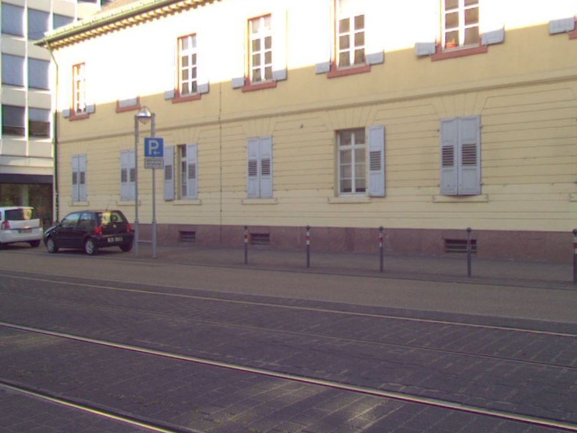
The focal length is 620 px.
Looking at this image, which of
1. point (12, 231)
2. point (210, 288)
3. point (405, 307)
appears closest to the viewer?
point (405, 307)

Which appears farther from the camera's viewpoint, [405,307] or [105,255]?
[105,255]

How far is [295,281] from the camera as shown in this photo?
43.4 feet

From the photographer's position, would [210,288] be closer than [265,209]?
Yes

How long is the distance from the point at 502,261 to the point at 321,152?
21.0 feet

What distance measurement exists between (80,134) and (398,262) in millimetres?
16930

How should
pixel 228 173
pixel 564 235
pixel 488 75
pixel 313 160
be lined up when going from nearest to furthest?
pixel 564 235
pixel 488 75
pixel 313 160
pixel 228 173

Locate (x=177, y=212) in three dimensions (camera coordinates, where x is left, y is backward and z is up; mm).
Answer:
(4214, -23441, 133)

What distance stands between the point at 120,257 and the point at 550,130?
13.2m

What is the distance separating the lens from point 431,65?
1713 centimetres

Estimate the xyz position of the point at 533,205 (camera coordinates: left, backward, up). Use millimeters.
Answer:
(-6033, -15596, 264)

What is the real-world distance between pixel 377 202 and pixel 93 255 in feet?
30.3

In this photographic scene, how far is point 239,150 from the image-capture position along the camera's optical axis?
2148 centimetres

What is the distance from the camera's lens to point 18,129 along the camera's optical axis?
40123mm

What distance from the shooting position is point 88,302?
9.59m

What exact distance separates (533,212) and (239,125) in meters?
10.2

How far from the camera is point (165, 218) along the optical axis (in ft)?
78.3

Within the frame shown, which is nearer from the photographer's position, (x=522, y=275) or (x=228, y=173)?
(x=522, y=275)

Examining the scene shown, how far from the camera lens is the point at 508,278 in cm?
1280

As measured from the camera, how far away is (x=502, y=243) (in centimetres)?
1607

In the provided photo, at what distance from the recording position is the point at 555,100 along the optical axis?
1522 centimetres

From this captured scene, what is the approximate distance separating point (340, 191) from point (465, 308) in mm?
10468

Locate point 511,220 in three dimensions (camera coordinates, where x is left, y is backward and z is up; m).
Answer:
(-5.61, -15.93, -0.09)
